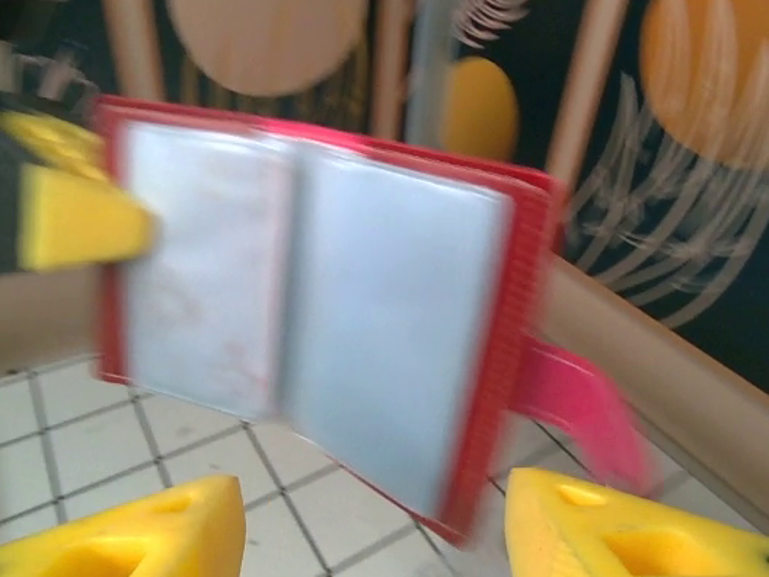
Input: If you want to line up with the open wallet @ (x=319, y=313), is it a left or a right move?
Output: Left
Input: How far does the TCP still need to travel forward to reach the level of the open wallet @ (x=319, y=313) (inches)? Roughly is fine.
Output: Roughly 3 inches
